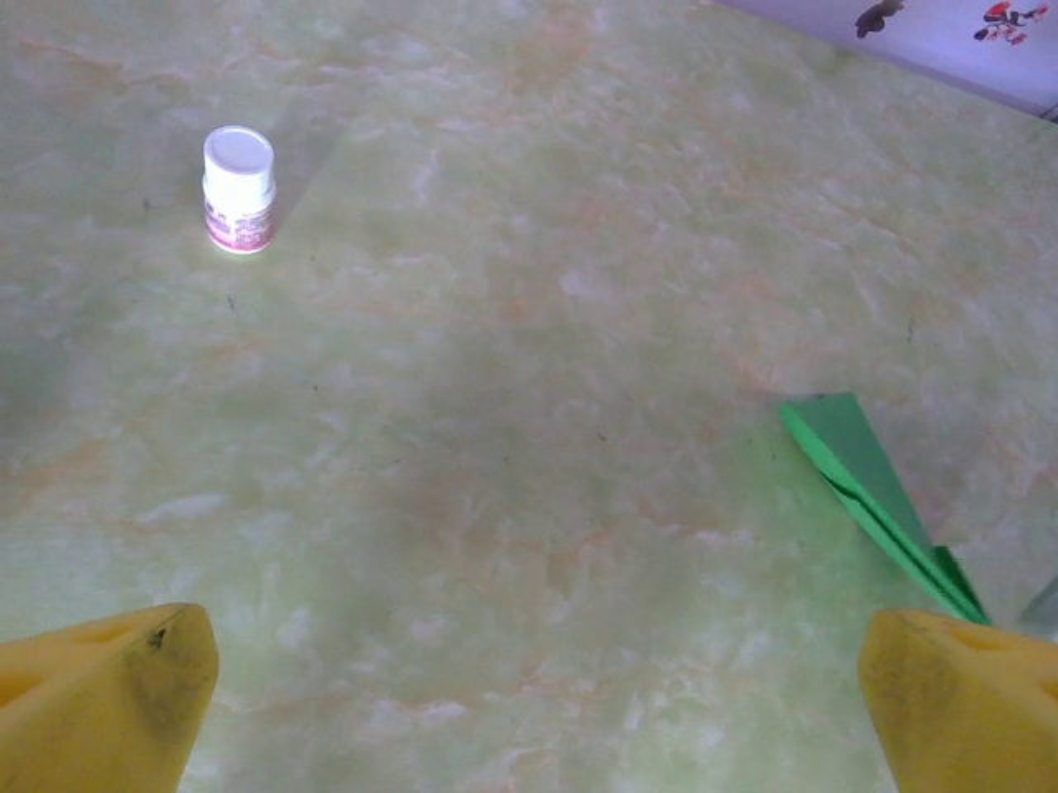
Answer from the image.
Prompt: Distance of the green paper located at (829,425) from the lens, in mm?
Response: 376mm

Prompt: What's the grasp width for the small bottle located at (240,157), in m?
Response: 0.028m

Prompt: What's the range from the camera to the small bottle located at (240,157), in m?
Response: 0.254m

